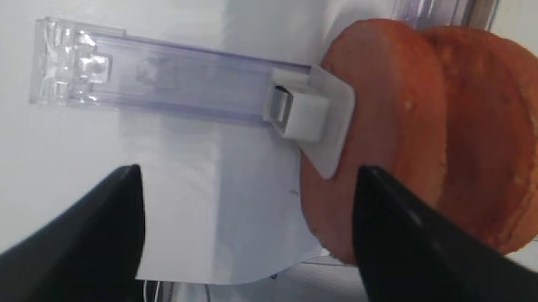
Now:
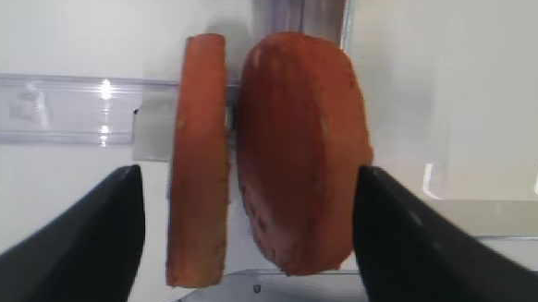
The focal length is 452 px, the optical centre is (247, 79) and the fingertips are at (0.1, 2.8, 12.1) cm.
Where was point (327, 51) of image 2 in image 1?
[518, 49]
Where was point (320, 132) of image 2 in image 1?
[530, 127]
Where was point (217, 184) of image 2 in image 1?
[438, 168]
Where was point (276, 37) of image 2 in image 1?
[450, 30]
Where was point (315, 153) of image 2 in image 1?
[516, 148]
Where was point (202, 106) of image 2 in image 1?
[428, 89]
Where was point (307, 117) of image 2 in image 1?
[507, 112]
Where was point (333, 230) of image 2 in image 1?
[525, 221]
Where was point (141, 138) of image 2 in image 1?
[296, 118]
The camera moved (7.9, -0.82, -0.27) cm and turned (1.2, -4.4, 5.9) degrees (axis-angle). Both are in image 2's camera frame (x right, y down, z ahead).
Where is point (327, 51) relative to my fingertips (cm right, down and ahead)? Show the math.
Same point in image 1: (518, 49)
Lens distortion: small
Corrected for the turn = (518, 49) rotated by (-1.2, 4.4, -5.9) degrees = (563, 26)
Disparity in x = 563 - 327 = 236 px
Pixels from centre = 563 - 247 = 316 px
Depth = (focal length × move right - pixels from centre × move ahead) / disparity = (452 × 7.9 - 316 × (-0.27)) / 236 = (3570.8 - (-85.32)) / 236 = 3656.12 / 236 = 15.5 cm
Right of the camera = (x - centre x) × depth / focal length = (327 - 247) × 15.5 / 452 = 2.7 cm
Down from the camera = (y - centre y) × depth / focal length = (51 - 79) × 15.5 / 452 = -1.0 cm
From the fingertips = (right, down, depth) - fingertips = (2.7, -1.0, 15.5) - (0.1, 2.8, 12.1) = (2.6, -3.8, 3.4) cm
Would the fingertips close on that exact spot? no
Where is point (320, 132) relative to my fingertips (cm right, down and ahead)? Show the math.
Same point in image 1: (530, 127)
Lens distortion: small
Corrected for the turn = (530, 127) rotated by (-1.2, 4.4, -5.9) degrees = (586, 107)
Disparity in x = 586 - 320 = 266 px
Pixels from centre = 586 - 247 = 339 px
Depth = (focal length × move right - pixels from centre × move ahead) / disparity = (452 × 7.9 - 339 × (-0.27)) / 266 = (3570.8 - (-91.53)) / 266 = 3662.33 / 266 = 13.8 cm
Right of the camera = (x - centre x) × depth / focal length = (320 - 247) × 13.8 / 452 = 2.2 cm
Down from the camera = (y - centre y) × depth / focal length = (132 - 79) × 13.8 / 452 = 1.6 cm
From the fingertips = (right, down, depth) - fingertips = (2.2, 1.6, 13.8) - (0.1, 2.8, 12.1) = (2.1, -1.2, 1.7) cm
Would the fingertips close on that exact spot? no
